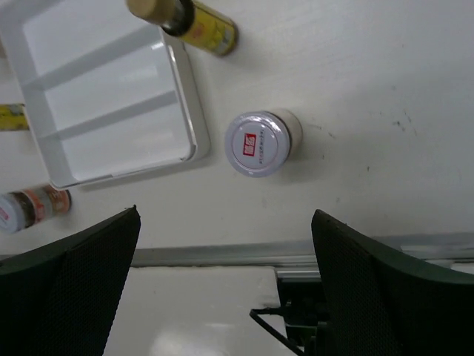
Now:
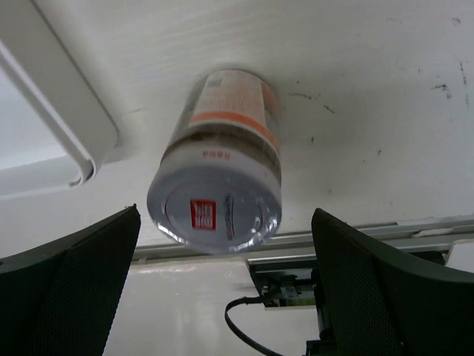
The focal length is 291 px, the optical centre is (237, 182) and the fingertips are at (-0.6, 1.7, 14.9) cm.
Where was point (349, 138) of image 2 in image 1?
[346, 156]
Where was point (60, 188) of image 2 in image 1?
[174, 160]
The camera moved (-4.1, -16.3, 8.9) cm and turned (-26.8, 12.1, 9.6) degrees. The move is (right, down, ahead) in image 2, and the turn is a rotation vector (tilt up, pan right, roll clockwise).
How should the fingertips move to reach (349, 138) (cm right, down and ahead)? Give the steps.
Match in image 1: (346, 156)
Lens distortion: small
With the camera's turn undone = (346, 156) rotated by (26.8, -12.1, -9.6) degrees = (274, -9)
Shift in y = -9 - 138 = -147 px
Pixels from centre = -9 - 182 = -191 px
Depth = (focal length · move down - pixels from centre · move ahead) / shift = (291 · (-16.3) - (-191) · 8.9) / (-147) = (-4743.3 - (-1699.9)) / (-147) = -3043.4 / (-147) = 20.7 cm
Right of the camera = (x - centre x) · depth / focal length = (349 - 237) · 20.7 / 291 = 8.0 cm
Down from the camera = (y - centre y) · depth / focal length = (138 - 182) · 20.7 / 291 = -3.1 cm
Offset = (right, down, depth) - fingertips = (8.0, -3.1, 20.7) - (-0.6, 1.7, 14.9) = (8.6, -4.8, 5.8) cm
Would closing now pinch that exact spot? no
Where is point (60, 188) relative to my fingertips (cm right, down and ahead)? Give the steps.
Match in image 1: (174, 160)
Lens distortion: small
With the camera's turn undone = (174, 160) rotated by (26.8, -12.1, -9.6) degrees = (71, 19)
Shift in y = 19 - 188 = -169 px
Pixels from centre = 19 - 182 = -163 px
Depth = (focal length · move down - pixels from centre · move ahead) / shift = (291 · (-16.3) - (-163) · 8.9) / (-169) = (-4743.3 - (-1450.7)) / (-169) = -3292.6 / (-169) = 19.5 cm
Right of the camera = (x - centre x) · depth / focal length = (60 - 237) · 19.5 / 291 = -11.9 cm
Down from the camera = (y - centre y) · depth / focal length = (188 - 182) · 19.5 / 291 = 0.4 cm
Offset = (right, down, depth) - fingertips = (-11.9, 0.4, 19.5) - (-0.6, 1.7, 14.9) = (-11.3, -1.3, 4.6) cm
Would closing now pinch that exact spot? no
